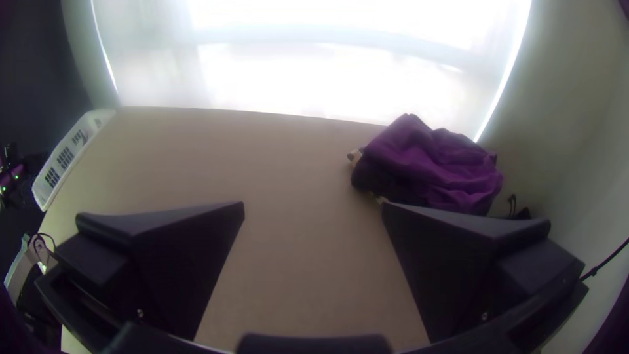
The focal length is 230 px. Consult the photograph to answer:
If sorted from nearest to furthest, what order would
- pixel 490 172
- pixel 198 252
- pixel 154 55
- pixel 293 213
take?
pixel 198 252 < pixel 490 172 < pixel 293 213 < pixel 154 55

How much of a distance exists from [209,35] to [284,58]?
30.1 centimetres

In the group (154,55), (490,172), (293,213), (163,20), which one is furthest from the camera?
(154,55)

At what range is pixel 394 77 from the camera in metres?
0.69

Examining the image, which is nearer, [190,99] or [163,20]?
[163,20]

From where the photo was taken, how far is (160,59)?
0.76 m

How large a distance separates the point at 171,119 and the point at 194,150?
0.20 meters

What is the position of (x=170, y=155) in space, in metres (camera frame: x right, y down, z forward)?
(-0.382, 0.014, 0.505)

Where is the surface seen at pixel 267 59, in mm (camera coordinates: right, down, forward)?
(-165, -313, 724)

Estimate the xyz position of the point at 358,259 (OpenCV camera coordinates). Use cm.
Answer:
(7.3, 18.5, 34.4)

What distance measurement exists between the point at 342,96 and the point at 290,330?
0.71 meters

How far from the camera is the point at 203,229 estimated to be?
68 mm

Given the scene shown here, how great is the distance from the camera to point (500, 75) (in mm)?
569

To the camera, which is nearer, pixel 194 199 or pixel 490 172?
pixel 490 172

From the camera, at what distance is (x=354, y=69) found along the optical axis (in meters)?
0.70

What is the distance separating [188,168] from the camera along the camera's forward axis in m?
0.48

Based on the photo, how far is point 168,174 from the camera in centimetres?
46.2

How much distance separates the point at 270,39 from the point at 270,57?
66 millimetres

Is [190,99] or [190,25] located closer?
[190,25]

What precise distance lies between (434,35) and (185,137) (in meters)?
0.80

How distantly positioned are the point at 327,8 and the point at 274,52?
23.4 cm

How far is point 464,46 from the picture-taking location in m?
0.55

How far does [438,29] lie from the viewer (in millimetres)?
543
